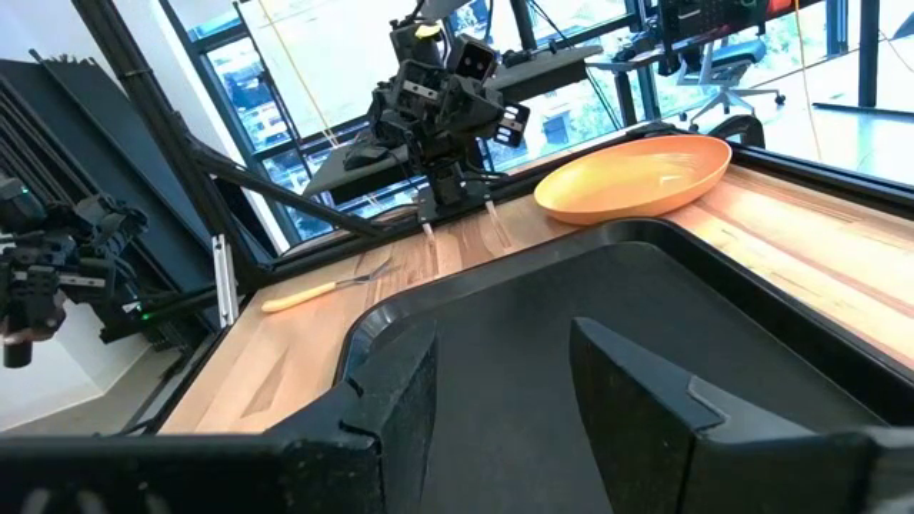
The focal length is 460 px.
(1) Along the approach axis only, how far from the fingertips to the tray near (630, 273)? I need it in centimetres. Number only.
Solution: 32.0
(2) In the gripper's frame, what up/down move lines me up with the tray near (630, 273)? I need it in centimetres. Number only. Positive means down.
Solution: 11.6
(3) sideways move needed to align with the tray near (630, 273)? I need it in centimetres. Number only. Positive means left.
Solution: -14.9
